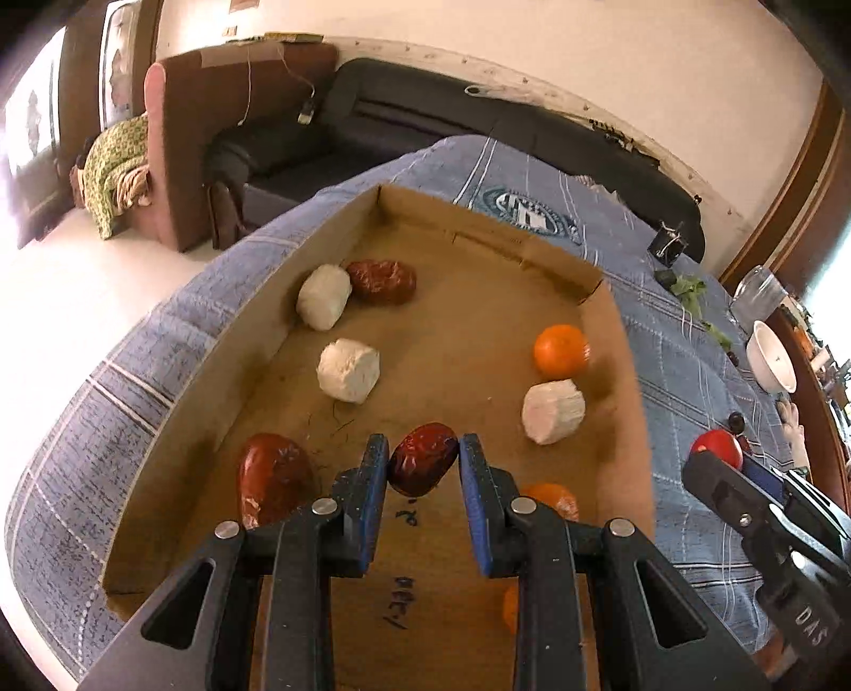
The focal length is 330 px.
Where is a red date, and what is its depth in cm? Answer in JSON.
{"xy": [424, 456], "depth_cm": 10.8}
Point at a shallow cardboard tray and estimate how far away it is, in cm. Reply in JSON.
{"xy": [456, 348], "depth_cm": 18.8}
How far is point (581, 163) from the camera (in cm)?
100.3
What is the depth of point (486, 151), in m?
0.474
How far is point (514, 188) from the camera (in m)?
0.402
